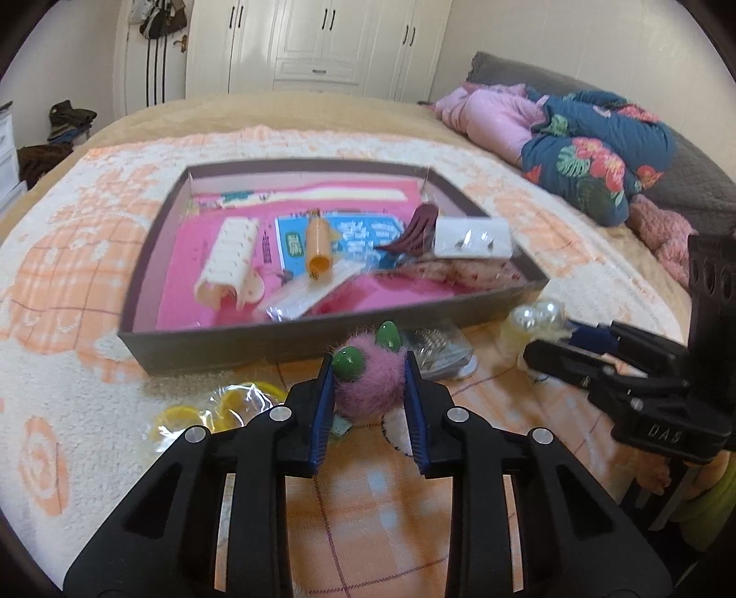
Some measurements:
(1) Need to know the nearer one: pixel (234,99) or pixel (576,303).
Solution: pixel (576,303)
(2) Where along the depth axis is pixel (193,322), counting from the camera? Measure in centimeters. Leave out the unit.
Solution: 15.4
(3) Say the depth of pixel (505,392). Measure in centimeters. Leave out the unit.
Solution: 16.0
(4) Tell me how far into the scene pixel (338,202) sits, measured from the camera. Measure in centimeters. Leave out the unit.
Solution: 29.4
